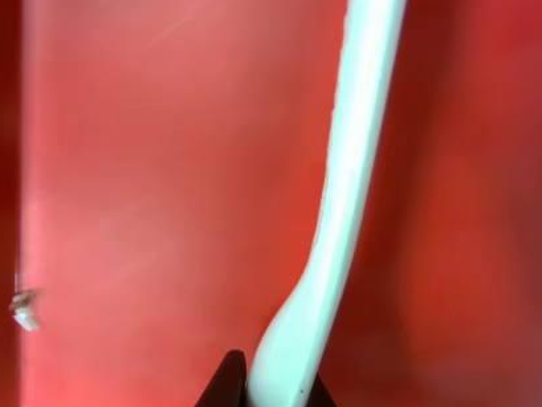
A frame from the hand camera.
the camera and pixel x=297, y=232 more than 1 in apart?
Yep
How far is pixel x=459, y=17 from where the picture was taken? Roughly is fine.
About 3 in
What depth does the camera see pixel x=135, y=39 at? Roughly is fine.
About 3 in
